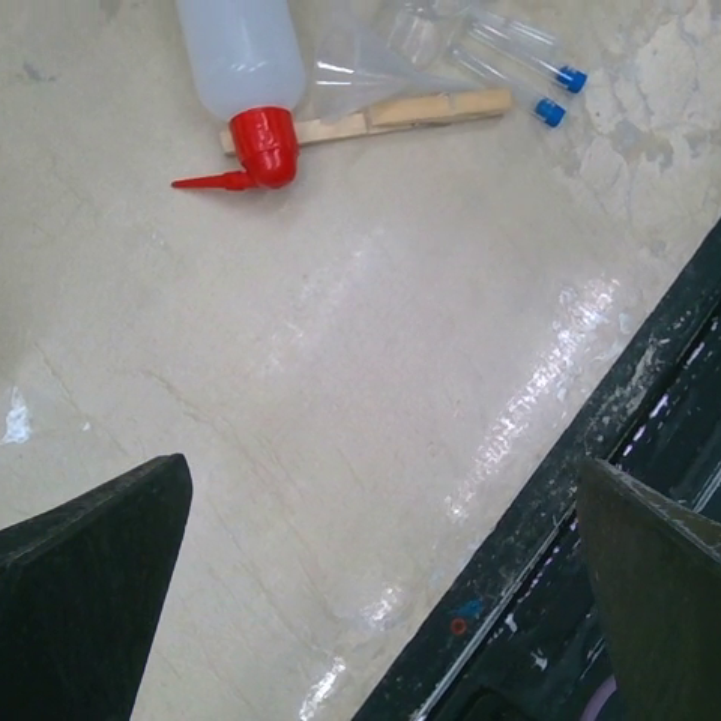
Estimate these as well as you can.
If this photo were rotated 180 degrees, which side would the bottle located at (238, 30) be on, right or left? right
Which side of the bottle located at (238, 30) would you tap to send it away from the middle of the picture, left or right? right
